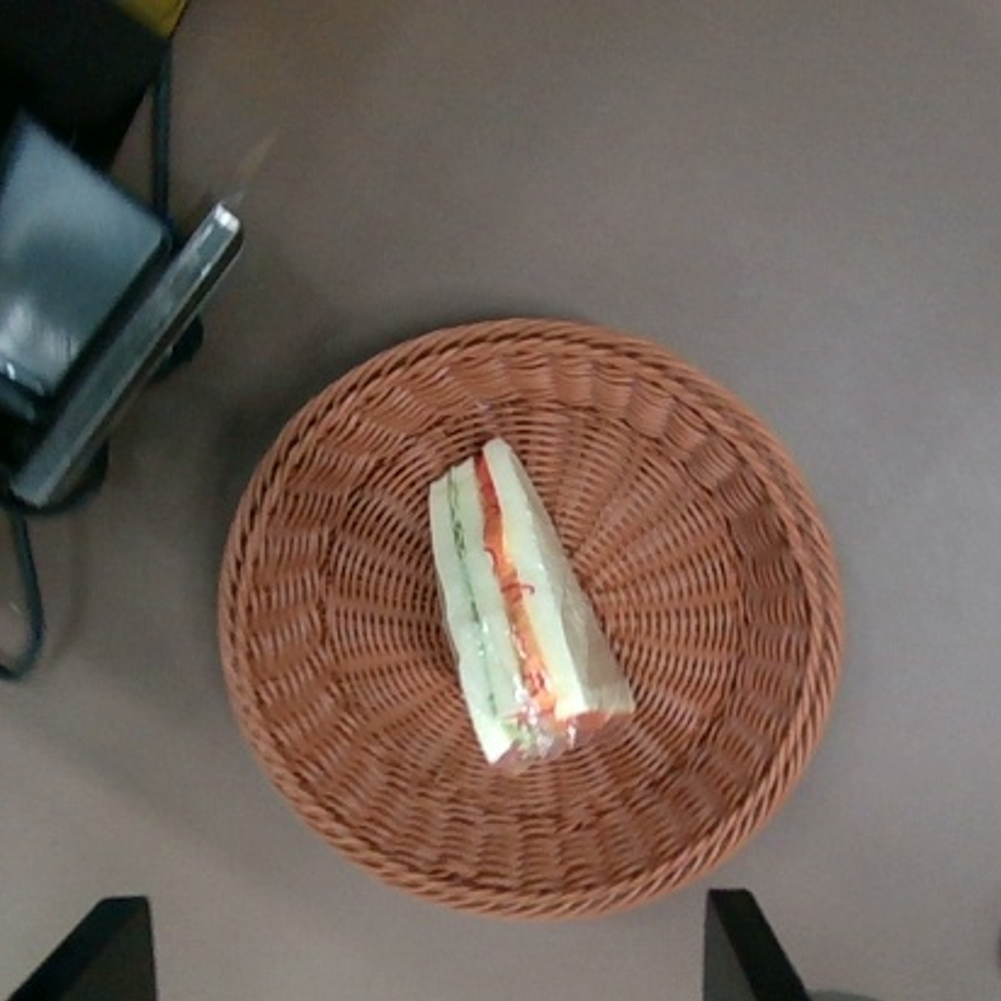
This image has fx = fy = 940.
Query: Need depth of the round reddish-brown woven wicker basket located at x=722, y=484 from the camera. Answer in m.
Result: 0.454 m.
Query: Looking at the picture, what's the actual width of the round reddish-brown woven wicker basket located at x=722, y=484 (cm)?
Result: About 29.3 cm, judging by the image.
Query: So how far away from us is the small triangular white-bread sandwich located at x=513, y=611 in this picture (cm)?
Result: Maybe 39.7 cm.
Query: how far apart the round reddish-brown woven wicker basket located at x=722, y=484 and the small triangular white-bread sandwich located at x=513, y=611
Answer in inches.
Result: Best guess: 5.1 in.
